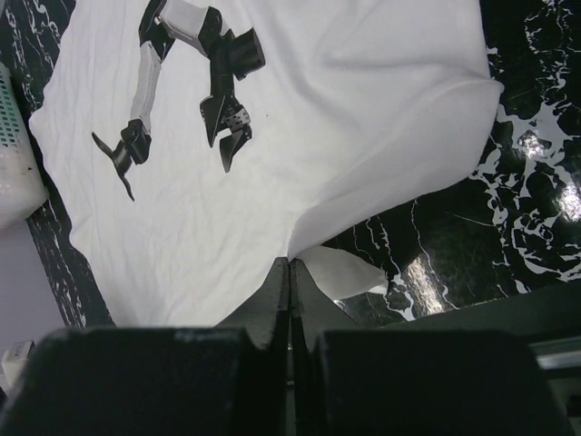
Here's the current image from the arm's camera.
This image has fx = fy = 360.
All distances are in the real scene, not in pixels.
- dist the spot at pixel x=216, y=21 to the spot at pixel x=430, y=82: 22 cm
- sensor-to-spot at pixel x=201, y=19 distance: 35 cm
- the spot at pixel x=430, y=82 observed depth: 24 cm
- the spot at pixel x=94, y=292 distance from the spot at pixel x=201, y=19: 49 cm
- less depth (the spot at pixel x=332, y=358 vs the spot at pixel x=488, y=288): the spot at pixel x=332, y=358
- distant one of the spot at pixel x=216, y=21, the spot at pixel x=487, y=27: the spot at pixel x=216, y=21
- the spot at pixel x=94, y=292 depth: 62 cm
- line length the spot at pixel x=332, y=358 to the spot at pixel x=488, y=288: 25 cm
